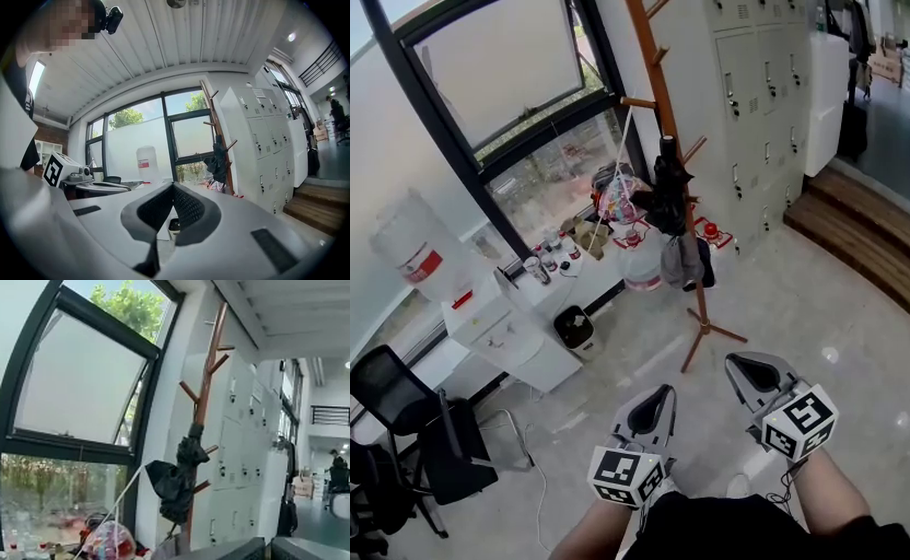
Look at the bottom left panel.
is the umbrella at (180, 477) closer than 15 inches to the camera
No
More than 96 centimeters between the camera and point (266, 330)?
Yes
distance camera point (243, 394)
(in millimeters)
1295 millimeters
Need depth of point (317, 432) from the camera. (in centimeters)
492.9 centimeters
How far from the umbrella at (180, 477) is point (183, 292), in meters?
1.846 meters
